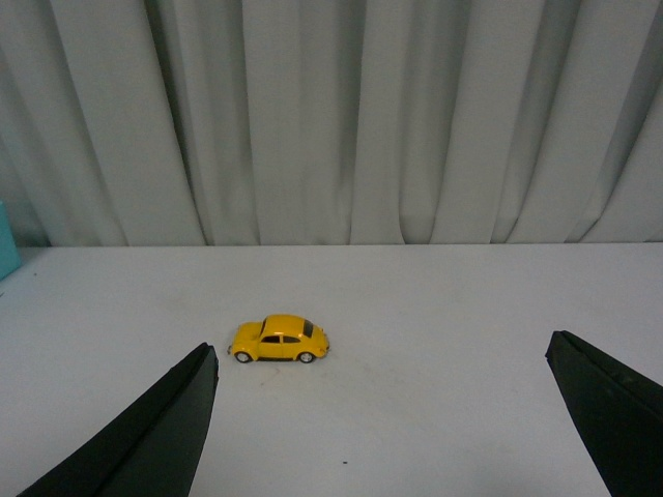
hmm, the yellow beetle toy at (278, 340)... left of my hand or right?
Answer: For the yellow beetle toy at (278, 340), it's left.
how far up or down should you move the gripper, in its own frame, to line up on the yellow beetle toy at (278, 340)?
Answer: Go 21.0 centimeters down.
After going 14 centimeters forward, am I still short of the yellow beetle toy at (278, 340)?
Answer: Yes
